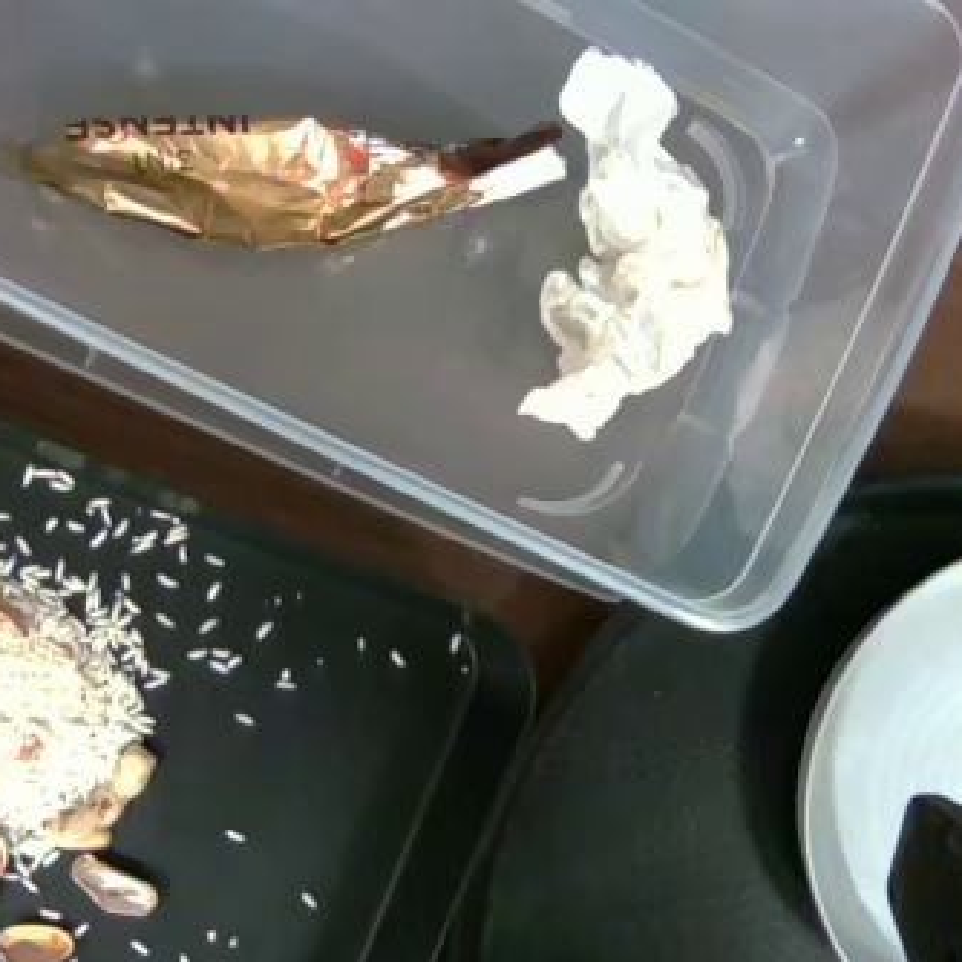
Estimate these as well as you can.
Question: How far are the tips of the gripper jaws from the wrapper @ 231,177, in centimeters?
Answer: 23.8

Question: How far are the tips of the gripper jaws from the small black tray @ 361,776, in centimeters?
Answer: 22.6

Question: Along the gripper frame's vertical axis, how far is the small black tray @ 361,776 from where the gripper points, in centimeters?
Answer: down by 14.2

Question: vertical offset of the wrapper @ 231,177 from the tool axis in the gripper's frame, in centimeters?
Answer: up by 4.2

